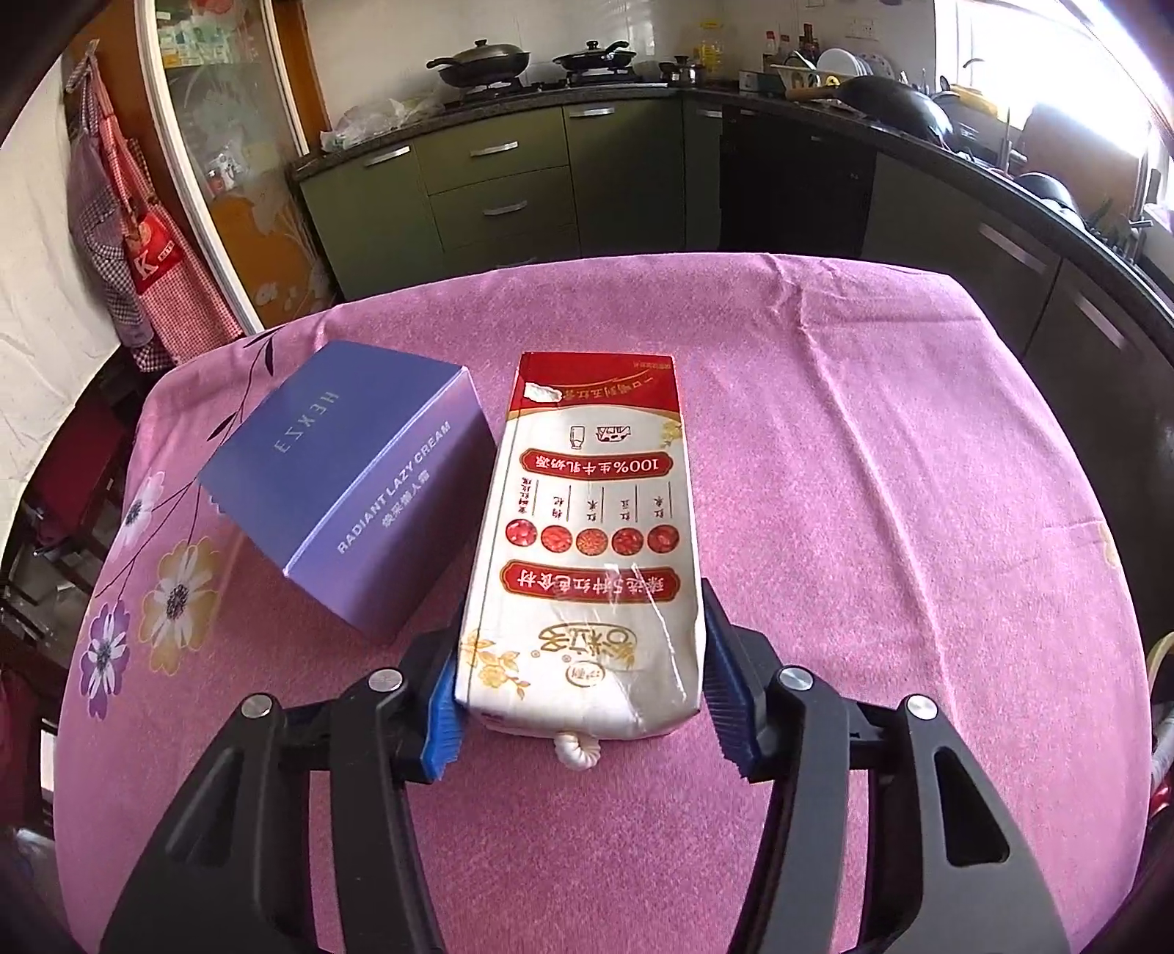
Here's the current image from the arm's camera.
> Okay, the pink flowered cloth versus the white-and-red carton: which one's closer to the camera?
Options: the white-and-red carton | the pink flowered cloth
the white-and-red carton
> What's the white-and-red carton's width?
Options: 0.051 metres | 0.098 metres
0.051 metres
